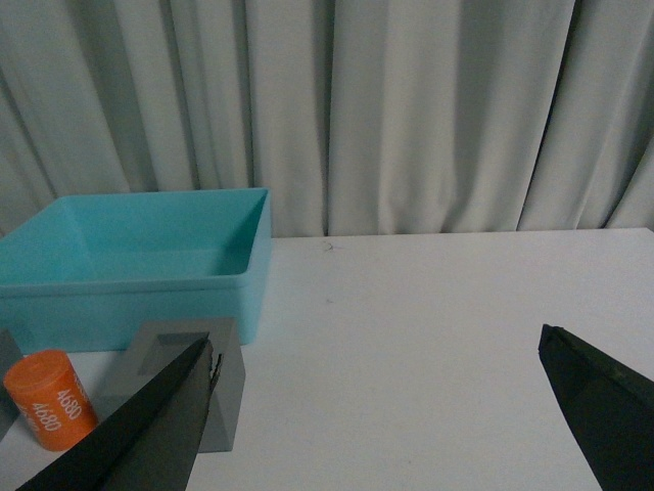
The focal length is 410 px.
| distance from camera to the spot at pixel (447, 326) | 0.494 meters. |
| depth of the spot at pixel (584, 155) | 0.601 meters. |
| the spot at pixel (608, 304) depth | 0.521 meters. |
